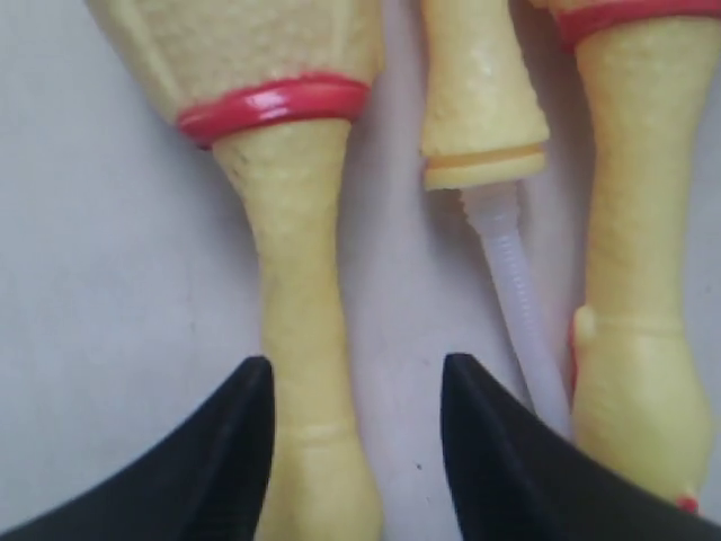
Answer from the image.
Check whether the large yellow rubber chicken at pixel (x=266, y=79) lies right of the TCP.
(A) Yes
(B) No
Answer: (B) No
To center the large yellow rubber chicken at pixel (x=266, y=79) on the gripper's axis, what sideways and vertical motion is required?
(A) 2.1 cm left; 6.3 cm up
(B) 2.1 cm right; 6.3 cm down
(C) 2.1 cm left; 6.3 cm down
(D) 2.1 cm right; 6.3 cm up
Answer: (A) 2.1 cm left; 6.3 cm up
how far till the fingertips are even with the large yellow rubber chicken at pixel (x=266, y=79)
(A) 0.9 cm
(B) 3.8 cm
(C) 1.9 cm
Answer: (B) 3.8 cm
